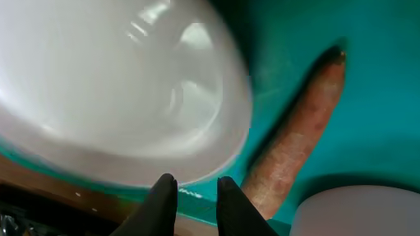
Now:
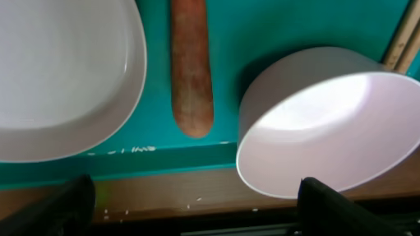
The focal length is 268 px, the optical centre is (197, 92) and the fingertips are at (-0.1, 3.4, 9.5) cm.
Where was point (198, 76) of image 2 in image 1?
[284, 182]
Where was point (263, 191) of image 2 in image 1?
out of view
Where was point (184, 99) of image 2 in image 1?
[261, 192]
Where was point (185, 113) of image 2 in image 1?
[255, 202]
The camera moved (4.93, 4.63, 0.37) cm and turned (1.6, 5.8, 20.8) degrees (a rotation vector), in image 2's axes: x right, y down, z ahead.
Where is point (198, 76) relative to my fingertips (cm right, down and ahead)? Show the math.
Match in image 1: (284, 182)
Lens distortion: small
Without the rotation = (284, 182) rotated by (-1.6, -5.8, -20.8) degrees = (283, 156)
Disparity in x = 283 - 198 = 85 px
Pixels from centre = 283 - 197 = 86 px
Depth = (focal length · move right - pixels from centre · move ahead) / disparity = (268 · 4.93 - 86 · 0.37) / 85 = (1321.24 - 31.82) / 85 = 1289.42 / 85 = 15.2 cm
Right of the camera = (x - centre x) · depth / focal length = (198 - 197) · 15.2 / 268 = 0.1 cm
Down from the camera = (y - centre y) · depth / focal length = (76 - 92) · 15.2 / 268 = -0.9 cm
From the fingertips = (right, down, depth) - fingertips = (0.1, -0.9, 15.2) - (-0.1, 3.4, 9.5) = (0.2, -4.3, 5.7) cm
If I closed now, would that point be between the fingertips? no
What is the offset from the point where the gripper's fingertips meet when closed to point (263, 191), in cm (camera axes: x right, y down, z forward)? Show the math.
Match in image 1: out of view, so can't triangulate
Estimated depth ≈ 19.4 cm
Right of the camera = (x - centre x) · depth / focal length = (263 - 197) · 19.4 / 268 = 4.8 cm
Down from the camera = (y - centre y) · depth / focal length = (191 - 92) · 19.4 / 268 = 7.2 cm
From the fingertips = (right, down, depth) - fingertips = (4.8, 7.2, 19.4) - (-0.1, 3.4, 9.5) = (4.9, 3.8, 9.9) cm
If I closed now, would that point be between the fingertips? no
